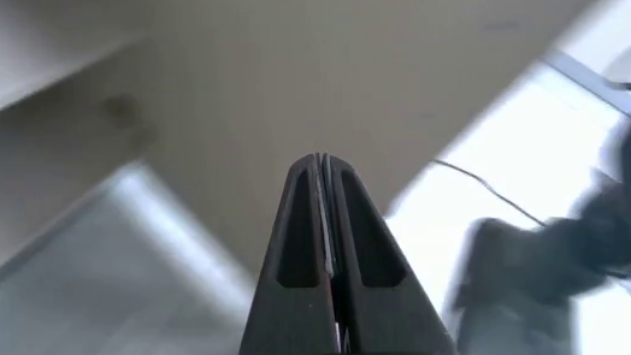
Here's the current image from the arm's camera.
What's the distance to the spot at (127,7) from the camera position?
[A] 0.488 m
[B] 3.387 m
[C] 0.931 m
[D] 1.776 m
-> A
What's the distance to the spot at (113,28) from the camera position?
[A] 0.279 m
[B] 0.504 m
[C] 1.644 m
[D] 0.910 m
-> B
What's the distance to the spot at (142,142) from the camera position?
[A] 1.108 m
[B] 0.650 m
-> B
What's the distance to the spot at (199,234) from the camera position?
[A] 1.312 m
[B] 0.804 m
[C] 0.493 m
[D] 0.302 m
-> B
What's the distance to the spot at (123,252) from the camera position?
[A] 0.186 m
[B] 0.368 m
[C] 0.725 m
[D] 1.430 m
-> C
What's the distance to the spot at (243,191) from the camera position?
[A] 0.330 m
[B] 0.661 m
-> B
